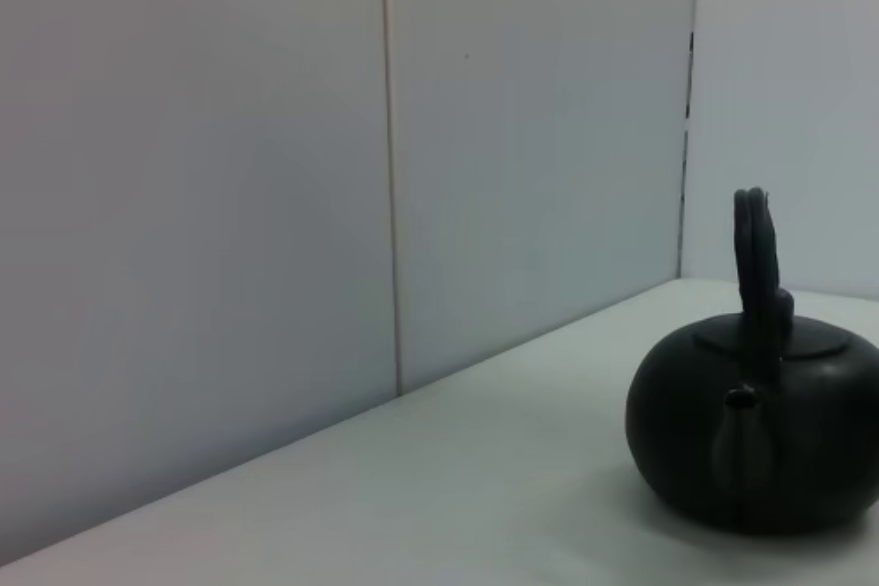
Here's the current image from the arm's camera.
the spout at (743, 443) width (real) = 0.024 m
